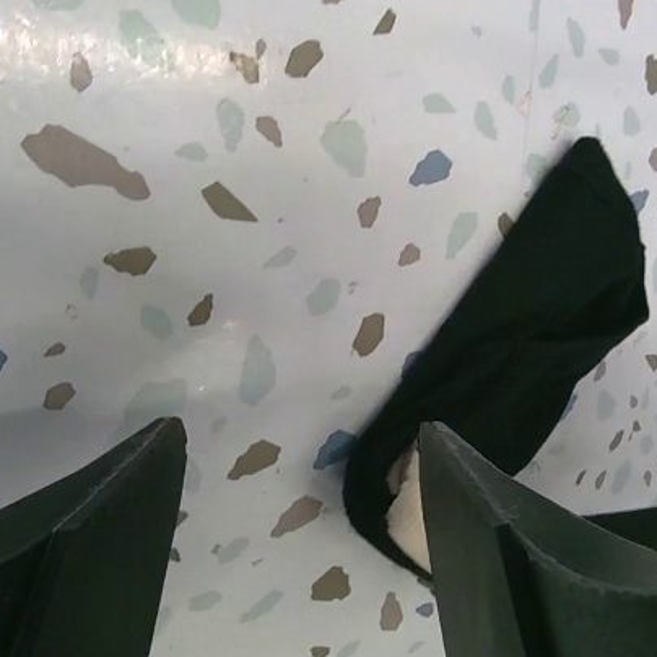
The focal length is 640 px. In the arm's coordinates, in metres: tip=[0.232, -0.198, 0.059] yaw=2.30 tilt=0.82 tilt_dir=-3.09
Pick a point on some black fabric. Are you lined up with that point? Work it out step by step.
Black fabric: pixel (558, 293)
Spot straight below the gripper: (211, 378)
Error right in the picture ≈ 0.154 m
Error up in the picture ≈ 0.013 m
Picture right, in the arm's axes = (cos(yaw), sin(yaw)) = (cos(2.30), sin(2.30)) = (-0.666, 0.746)
Picture up, in the arm's axes = (-sin(yaw), cos(yaw)) = (-0.746, -0.666)
Move = error right × picture right + error up × picture up = 0.154 × (-0.666, 0.746) + 0.013 × (-0.746, -0.666) = (-0.112, 0.106) m
New position = tip + move = (0.232, -0.198) + (-0.112, 0.106) = (0.120, -0.092) m
Distance to move = √((-0.112)² + 0.106²) = 0.154 m
Lined up (within 0.02 m)? 0.154 ≥ 0.02, so no
